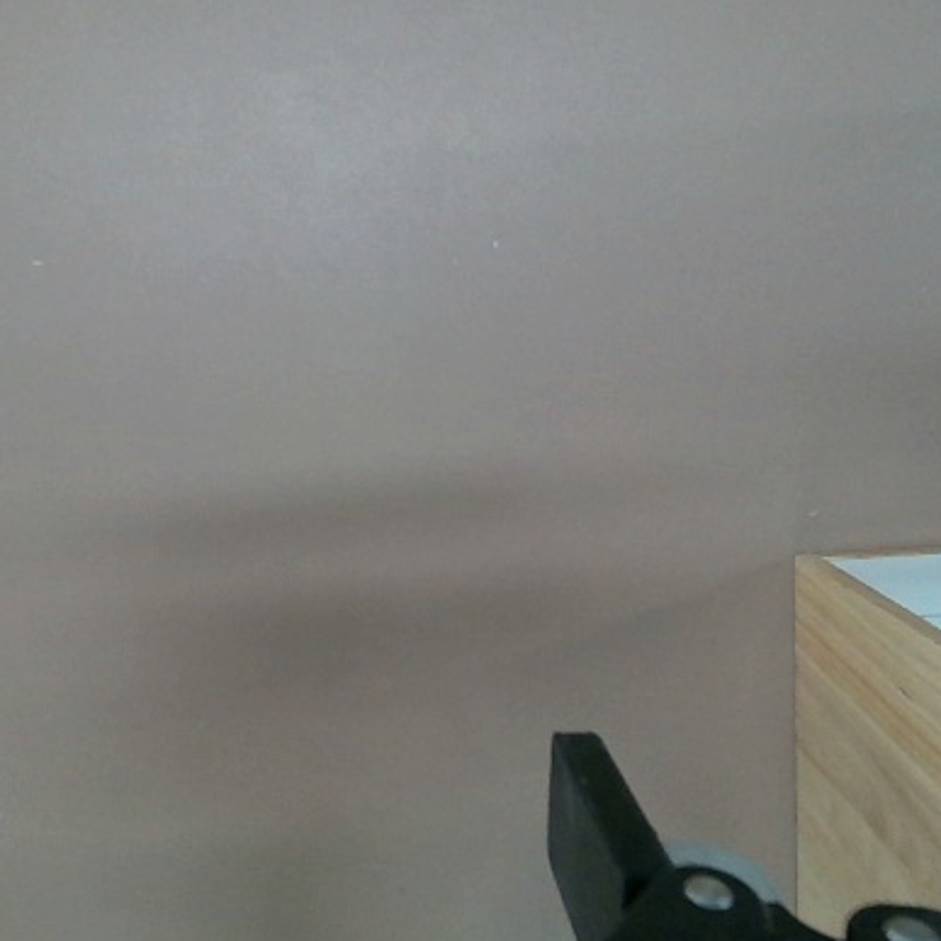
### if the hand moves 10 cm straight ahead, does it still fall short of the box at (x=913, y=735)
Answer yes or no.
Yes.

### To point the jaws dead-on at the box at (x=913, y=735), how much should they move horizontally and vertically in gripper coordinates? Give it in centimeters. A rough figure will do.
29 cm to the right and 13 cm down.

